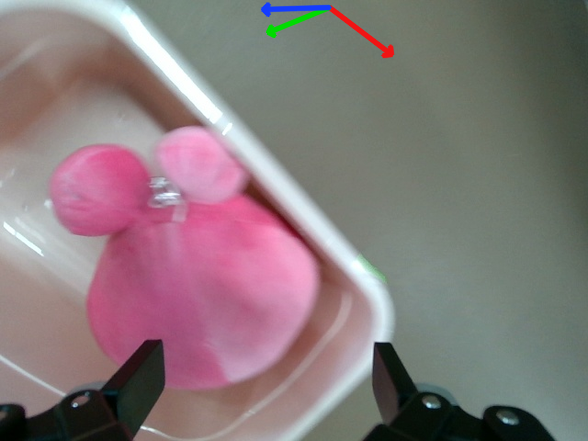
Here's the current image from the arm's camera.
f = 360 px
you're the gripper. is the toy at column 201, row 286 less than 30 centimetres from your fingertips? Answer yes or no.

Yes.

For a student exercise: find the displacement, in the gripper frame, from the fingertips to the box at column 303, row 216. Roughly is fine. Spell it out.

Right: two centimetres; up: five centimetres; forward: eleven centimetres.

